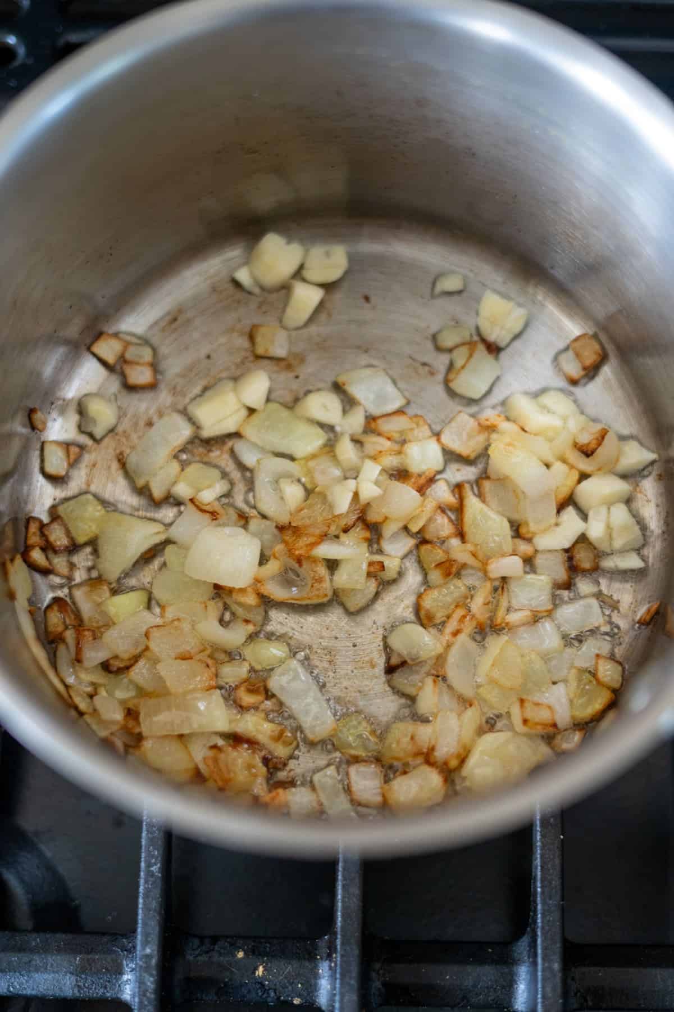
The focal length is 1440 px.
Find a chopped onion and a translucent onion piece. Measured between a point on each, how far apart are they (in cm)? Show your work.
Chopped onion: at (184, 713), depth ≈ 35.4 cm
Translucent onion piece: at (302, 699), depth ≈ 36.6 cm
Difference in the image plane ≈ 2.9 cm
Depth difference = 36.6 − 35.4 = 1.2 cm
Straight-line distance = √(difference in the image plane² + depth difference²) = √(2.9² + 1.2²) = 3.1 cm
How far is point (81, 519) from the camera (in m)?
0.385
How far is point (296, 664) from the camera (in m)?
0.369
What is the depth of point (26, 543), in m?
0.384
